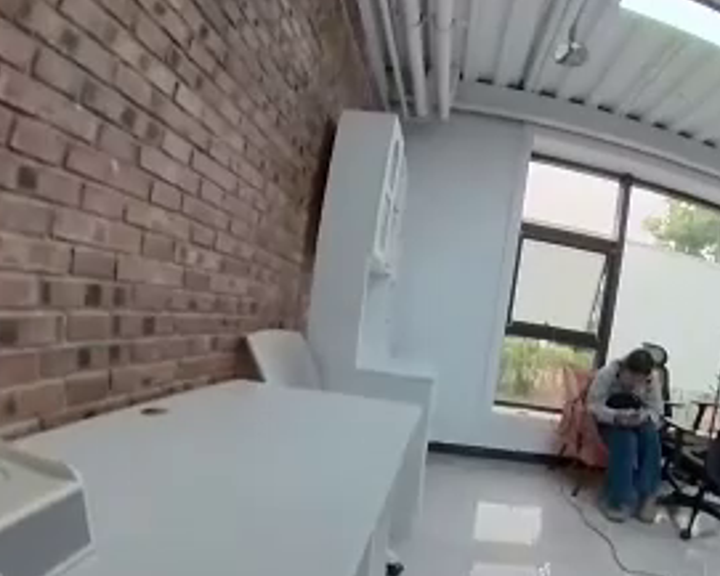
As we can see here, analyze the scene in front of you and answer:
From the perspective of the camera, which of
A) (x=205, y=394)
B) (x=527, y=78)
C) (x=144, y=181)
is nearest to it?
(x=144, y=181)

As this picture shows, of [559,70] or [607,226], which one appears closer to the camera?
[559,70]

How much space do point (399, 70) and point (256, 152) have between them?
163.9 cm

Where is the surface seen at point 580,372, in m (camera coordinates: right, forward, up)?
(1.701, 2.783, -0.612)

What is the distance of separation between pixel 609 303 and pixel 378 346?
6.926 ft

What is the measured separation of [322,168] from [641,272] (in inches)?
112.75

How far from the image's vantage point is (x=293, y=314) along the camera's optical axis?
188.1 cm

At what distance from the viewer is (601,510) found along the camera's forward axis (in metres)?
1.90

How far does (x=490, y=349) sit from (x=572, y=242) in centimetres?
123.0

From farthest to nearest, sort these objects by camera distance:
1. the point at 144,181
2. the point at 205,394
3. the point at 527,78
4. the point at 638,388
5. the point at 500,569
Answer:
the point at 527,78 > the point at 638,388 > the point at 500,569 > the point at 205,394 > the point at 144,181

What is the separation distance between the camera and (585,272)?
3.19m

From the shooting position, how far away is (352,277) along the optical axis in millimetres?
1855

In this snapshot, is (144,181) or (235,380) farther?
(235,380)

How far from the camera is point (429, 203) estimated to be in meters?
3.17

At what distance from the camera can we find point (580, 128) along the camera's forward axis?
296.1 cm

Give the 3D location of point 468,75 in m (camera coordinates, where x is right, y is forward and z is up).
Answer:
(0.762, 3.112, 1.714)

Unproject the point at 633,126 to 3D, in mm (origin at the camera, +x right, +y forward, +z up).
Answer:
(2134, 2895, 1495)

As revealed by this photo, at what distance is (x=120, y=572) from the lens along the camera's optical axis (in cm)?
30.6

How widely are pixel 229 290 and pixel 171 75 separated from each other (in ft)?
2.08

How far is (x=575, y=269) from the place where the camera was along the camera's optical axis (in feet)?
10.52

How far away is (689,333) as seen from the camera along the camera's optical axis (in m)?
2.94

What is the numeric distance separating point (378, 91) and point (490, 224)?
4.120 ft
